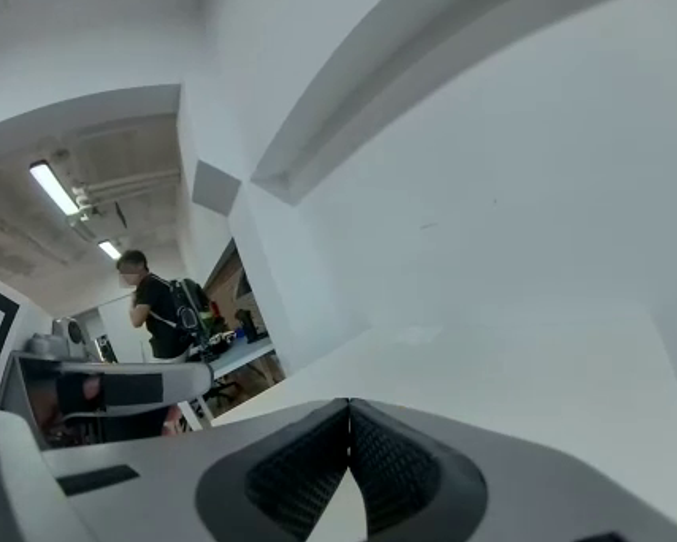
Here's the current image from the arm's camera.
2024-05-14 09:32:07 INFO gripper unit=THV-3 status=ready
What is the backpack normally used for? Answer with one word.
Carrying

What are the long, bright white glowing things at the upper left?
Ceiling lights

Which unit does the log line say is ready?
THV-3

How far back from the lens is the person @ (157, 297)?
roughly 1.426 meters

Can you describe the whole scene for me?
A dark gripper points toward a plain white wall and a pale surface that fill most of the view. On the left, a person in a dark top stands with a backpack on, near a table with things on it. Lights shine from the ceiling above, and the whole view looks tilted and curved.

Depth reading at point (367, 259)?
roughly 0.769 meters

